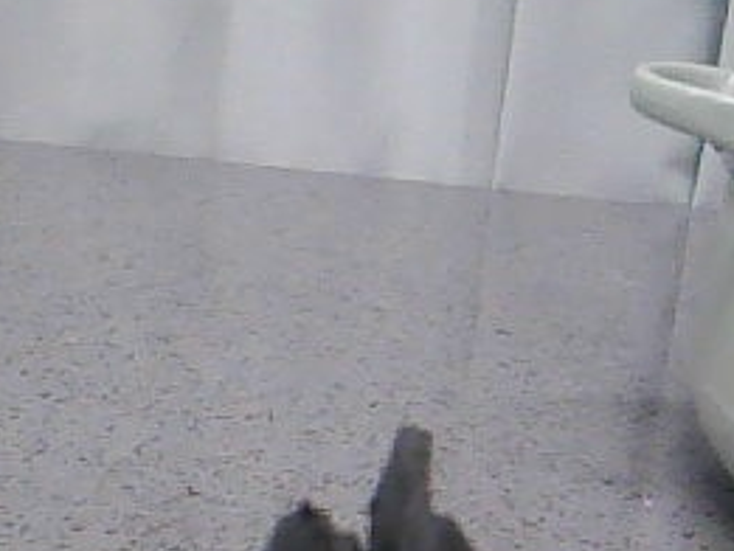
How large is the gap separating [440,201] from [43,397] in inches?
13.73

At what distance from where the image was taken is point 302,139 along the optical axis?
792 mm

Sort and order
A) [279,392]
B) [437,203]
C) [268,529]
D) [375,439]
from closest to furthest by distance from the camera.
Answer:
[268,529] → [375,439] → [279,392] → [437,203]

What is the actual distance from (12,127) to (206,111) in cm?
11.0

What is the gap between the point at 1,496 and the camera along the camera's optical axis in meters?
0.367

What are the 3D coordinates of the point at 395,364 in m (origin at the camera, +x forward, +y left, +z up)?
(0.493, -0.010, -0.032)

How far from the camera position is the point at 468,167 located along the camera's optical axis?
0.793 m

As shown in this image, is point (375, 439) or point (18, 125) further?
point (18, 125)

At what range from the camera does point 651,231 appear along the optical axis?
71.3cm

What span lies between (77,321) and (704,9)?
421 millimetres

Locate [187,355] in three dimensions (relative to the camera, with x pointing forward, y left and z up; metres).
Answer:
(0.481, 0.063, -0.028)

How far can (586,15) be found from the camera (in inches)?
29.95

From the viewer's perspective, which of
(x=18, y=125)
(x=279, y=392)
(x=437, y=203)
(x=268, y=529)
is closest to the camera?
(x=268, y=529)

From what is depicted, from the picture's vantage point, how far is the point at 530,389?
18.87 inches

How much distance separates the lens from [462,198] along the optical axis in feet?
2.480

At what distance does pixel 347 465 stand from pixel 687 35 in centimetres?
44.7

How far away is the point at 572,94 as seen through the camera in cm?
77.6

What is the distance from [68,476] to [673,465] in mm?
182

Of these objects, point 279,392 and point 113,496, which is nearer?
point 113,496

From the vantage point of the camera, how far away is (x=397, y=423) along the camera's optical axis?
43.9cm

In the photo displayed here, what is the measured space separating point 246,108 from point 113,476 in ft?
1.410

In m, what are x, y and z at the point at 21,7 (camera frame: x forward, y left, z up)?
(0.760, 0.189, 0.147)

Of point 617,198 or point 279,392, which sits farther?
point 617,198
